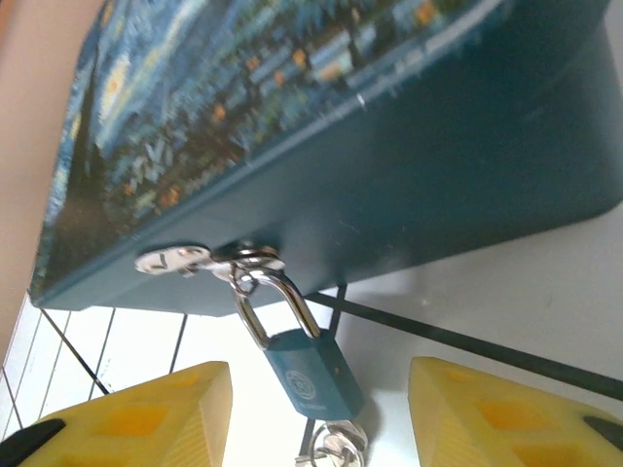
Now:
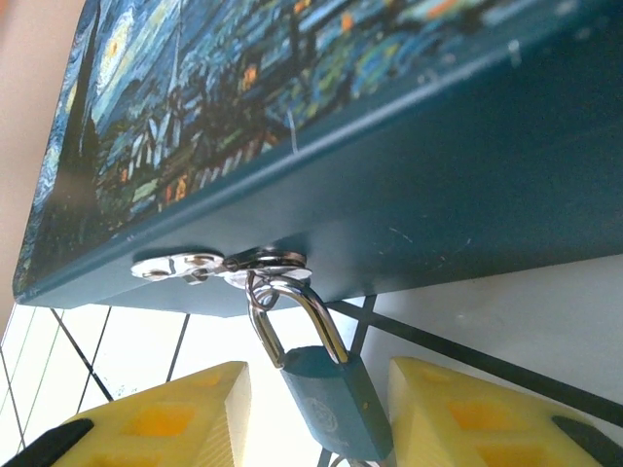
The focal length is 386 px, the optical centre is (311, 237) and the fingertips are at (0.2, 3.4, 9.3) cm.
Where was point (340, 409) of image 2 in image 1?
[316, 376]
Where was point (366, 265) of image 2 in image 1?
[331, 256]
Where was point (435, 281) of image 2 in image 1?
[394, 268]
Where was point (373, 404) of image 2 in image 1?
[343, 369]
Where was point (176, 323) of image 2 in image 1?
[175, 325]
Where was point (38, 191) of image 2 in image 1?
[48, 209]
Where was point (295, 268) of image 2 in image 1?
[270, 259]
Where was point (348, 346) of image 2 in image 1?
[323, 327]
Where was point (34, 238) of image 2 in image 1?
[48, 250]
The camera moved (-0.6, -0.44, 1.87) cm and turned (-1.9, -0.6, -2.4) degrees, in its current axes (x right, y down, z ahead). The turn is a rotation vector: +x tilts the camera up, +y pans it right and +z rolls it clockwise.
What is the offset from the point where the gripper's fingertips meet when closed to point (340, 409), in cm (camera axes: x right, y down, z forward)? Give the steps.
In image 1: (316, 376)
Lens distortion: small
With the camera's turn undone = (316, 376) rotated by (1.9, 0.6, 2.4) degrees = (314, 362)
Disparity in y = 362 - 409 = -47 px
Pixels from centre = 362 - 237 = 125 px
Depth = (focal length * move down - pixels from centre * move ahead) / disparity = (386 * (-0.44) - 125 * 1.87) / (-47) = (-169.84 - 233.75) / (-47) = -403.59 / (-47) = 8.6 cm
Right of the camera = (x - centre x) * depth / focal length = (340 - 311) * 8.6 / 386 = 0.6 cm
Down from the camera = (y - centre y) * depth / focal length = (409 - 237) * 8.6 / 386 = 3.8 cm
From the fingertips = (right, down, depth) - fingertips = (0.6, 3.8, 8.6) - (0.2, 3.4, 9.3) = (0.4, 0.4, -0.7) cm
Between the fingers? yes
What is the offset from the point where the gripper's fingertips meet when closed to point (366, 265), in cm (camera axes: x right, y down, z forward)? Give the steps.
In image 1: (331, 256)
Lens distortion: small
With the camera's turn undone = (331, 256) rotated by (1.9, 0.6, 2.4) degrees = (334, 244)
Disparity in x = 334 - 366 = -32 px
Pixels from centre = 334 - 311 = 23 px
Depth = (focal length * move right - pixels from centre * move ahead) / disparity = (386 * (-0.6) - 23 * 1.87) / (-32) = (-231.6 - 43.01) / (-32) = -274.61 / (-32) = 8.6 cm
Right of the camera = (x - centre x) * depth / focal length = (366 - 311) * 8.6 / 386 = 1.2 cm
Down from the camera = (y - centre y) * depth / focal length = (265 - 237) * 8.6 / 386 = 0.6 cm
From the fingertips = (right, down, depth) - fingertips = (1.2, 0.6, 8.6) - (0.2, 3.4, 9.3) = (1.0, -2.8, -0.7) cm
Between the fingers? no
